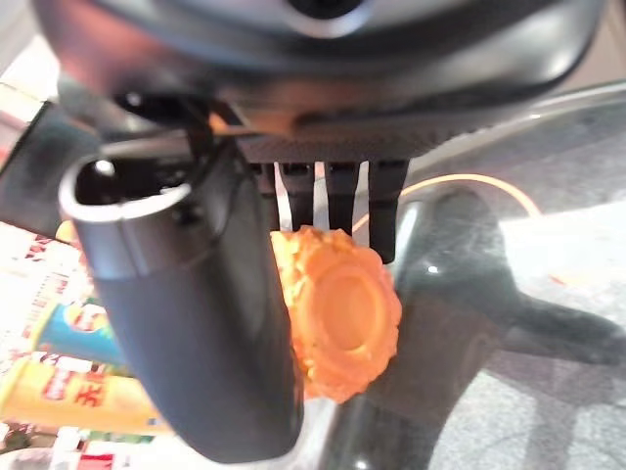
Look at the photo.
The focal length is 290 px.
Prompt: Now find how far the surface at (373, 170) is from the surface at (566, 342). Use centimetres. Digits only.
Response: 12.4

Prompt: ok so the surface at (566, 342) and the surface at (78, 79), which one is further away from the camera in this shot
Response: surface at (566, 342)

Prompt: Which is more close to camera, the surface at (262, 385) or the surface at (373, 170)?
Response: surface at (262, 385)

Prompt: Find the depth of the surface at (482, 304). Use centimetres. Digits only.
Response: 17.6

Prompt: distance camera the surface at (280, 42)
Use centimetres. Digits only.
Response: 4.5

